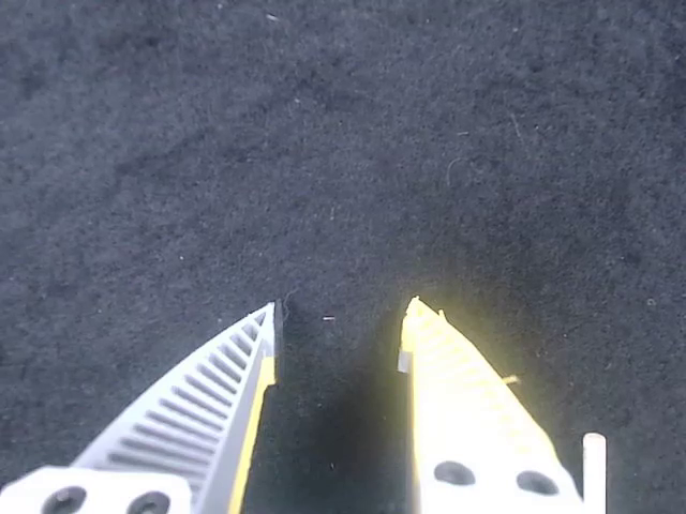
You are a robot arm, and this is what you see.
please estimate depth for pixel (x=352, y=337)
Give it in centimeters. 12.6 centimeters
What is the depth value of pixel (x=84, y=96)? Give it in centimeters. 10.9 centimeters
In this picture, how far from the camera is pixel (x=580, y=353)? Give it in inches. 5.4 inches
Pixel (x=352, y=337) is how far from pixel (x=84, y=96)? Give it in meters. 0.085 meters
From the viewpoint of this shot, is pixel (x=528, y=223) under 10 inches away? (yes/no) yes
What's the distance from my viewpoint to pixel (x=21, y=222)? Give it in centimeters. 11.1 centimeters
